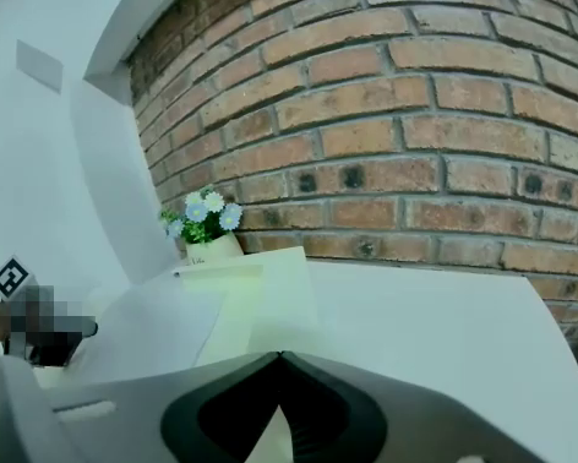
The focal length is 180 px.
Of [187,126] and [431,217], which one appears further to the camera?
[187,126]

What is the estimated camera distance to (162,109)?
15.62 inches

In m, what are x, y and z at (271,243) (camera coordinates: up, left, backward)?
(-0.025, 0.038, -0.397)

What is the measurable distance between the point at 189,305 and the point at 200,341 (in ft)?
0.326

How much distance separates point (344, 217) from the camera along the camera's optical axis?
1.012 feet

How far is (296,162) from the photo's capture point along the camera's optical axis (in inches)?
12.28

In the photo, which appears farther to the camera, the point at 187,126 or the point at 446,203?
the point at 187,126

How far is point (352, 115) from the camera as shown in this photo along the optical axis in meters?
0.250

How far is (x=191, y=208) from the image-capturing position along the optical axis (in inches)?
11.67

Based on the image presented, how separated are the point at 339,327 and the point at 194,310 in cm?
23.1

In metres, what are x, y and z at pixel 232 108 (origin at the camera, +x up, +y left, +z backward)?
(0.239, 0.105, -0.323)

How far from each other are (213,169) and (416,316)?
45.3 cm

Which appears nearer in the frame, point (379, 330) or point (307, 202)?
point (379, 330)

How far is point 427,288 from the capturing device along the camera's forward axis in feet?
0.741

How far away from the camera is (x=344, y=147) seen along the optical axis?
271 millimetres

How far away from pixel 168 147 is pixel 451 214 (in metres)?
0.627

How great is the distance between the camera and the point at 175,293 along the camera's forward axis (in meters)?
0.329

